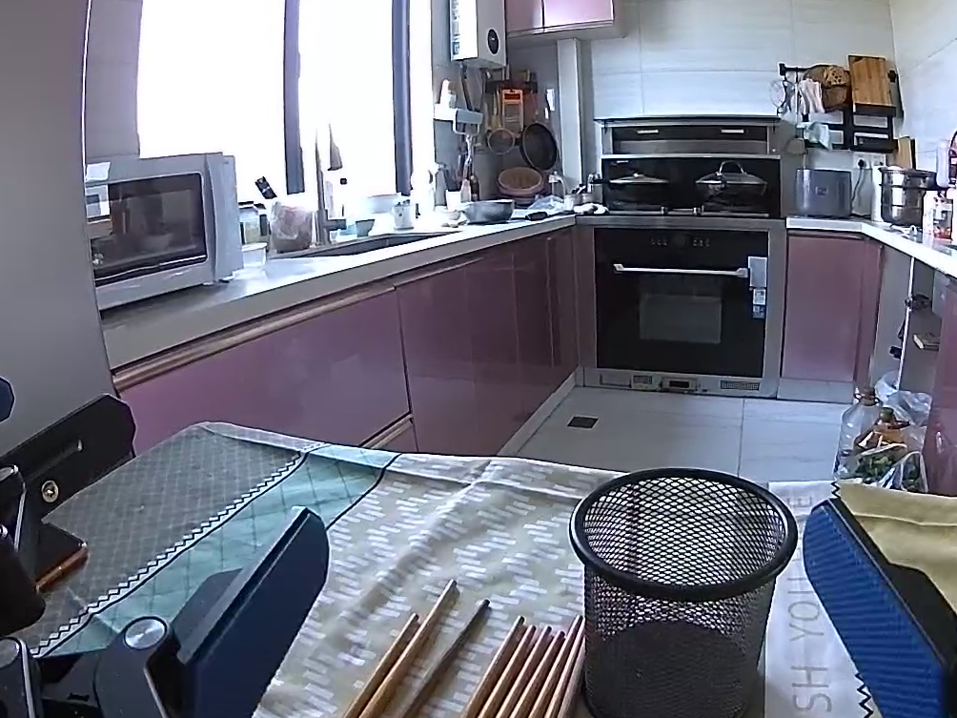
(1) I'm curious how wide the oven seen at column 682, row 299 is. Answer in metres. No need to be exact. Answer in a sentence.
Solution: For the oven seen at column 682, row 299, the width is 0.87 m.
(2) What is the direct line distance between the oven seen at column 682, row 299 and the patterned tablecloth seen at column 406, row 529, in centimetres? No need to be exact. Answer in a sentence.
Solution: The estimated distance from the patterned tablecloth seen at column 406, row 529 to the oven seen at column 682, row 299 is 221 cm.
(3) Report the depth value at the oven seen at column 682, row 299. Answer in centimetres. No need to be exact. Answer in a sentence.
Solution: From the lens, the oven seen at column 682, row 299 is about 247 cm away.
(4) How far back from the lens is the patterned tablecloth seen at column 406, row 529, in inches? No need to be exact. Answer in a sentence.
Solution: In camera coordinates, the patterned tablecloth seen at column 406, row 529 has a depth of 15 in.
